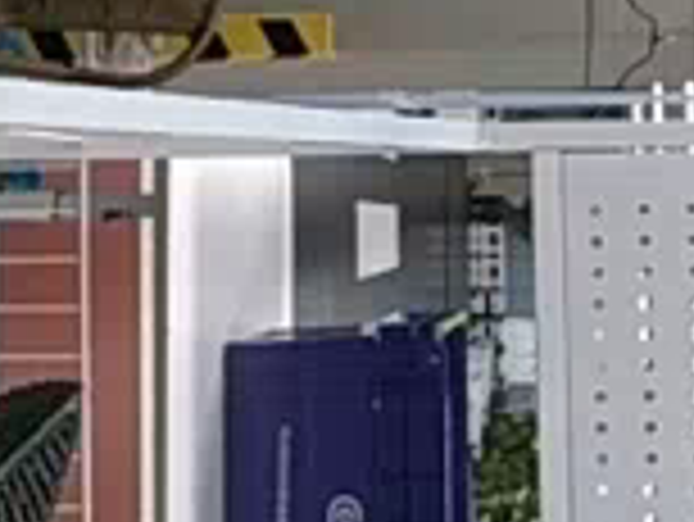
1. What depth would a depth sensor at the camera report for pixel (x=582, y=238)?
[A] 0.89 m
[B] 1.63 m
A
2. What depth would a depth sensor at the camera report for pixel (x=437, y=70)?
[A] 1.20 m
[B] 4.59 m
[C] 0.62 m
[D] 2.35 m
D
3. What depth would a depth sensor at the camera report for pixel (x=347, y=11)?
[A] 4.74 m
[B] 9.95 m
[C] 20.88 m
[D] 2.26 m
D
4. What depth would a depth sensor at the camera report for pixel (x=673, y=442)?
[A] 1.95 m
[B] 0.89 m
B
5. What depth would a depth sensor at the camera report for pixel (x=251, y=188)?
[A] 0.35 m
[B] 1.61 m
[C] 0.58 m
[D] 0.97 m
B
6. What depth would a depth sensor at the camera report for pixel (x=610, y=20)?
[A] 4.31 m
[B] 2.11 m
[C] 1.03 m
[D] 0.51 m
B
